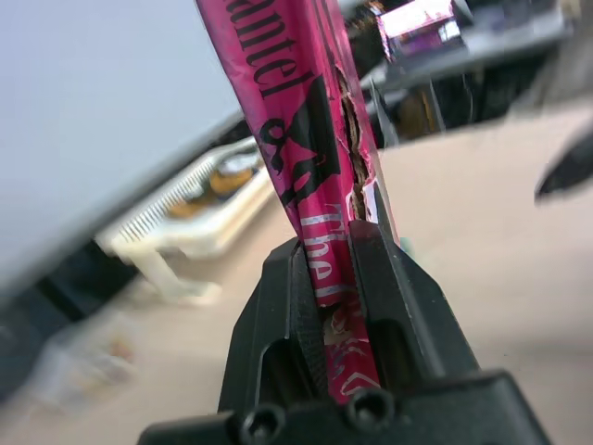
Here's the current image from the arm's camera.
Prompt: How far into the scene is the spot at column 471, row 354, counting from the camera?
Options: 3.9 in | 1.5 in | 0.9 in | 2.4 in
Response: 2.4 in

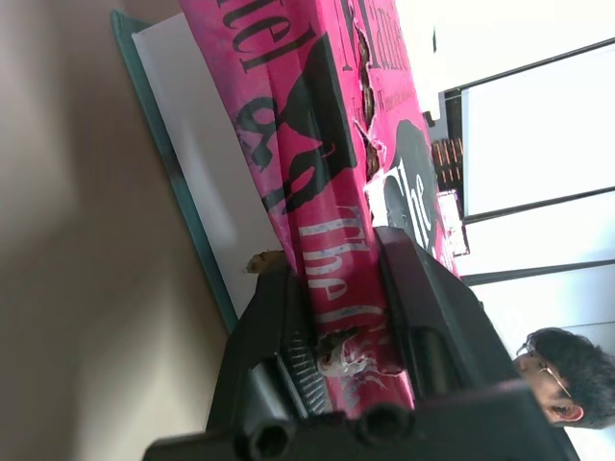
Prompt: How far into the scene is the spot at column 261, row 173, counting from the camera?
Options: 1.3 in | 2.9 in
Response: 2.9 in

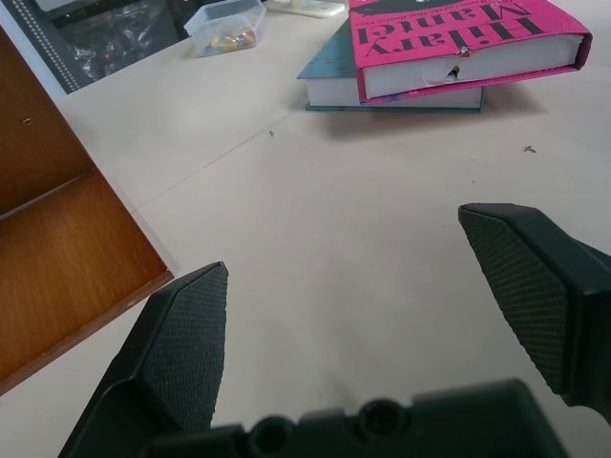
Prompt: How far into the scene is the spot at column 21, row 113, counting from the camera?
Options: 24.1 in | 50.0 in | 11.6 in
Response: 11.6 in

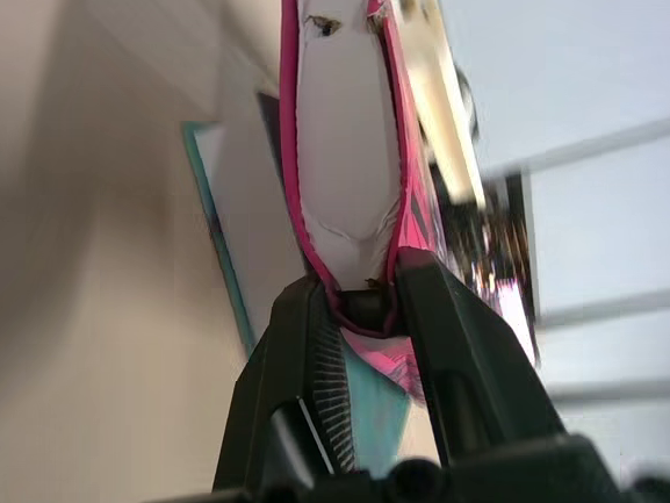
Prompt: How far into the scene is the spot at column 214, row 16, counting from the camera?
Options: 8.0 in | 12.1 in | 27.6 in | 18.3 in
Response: 8.0 in

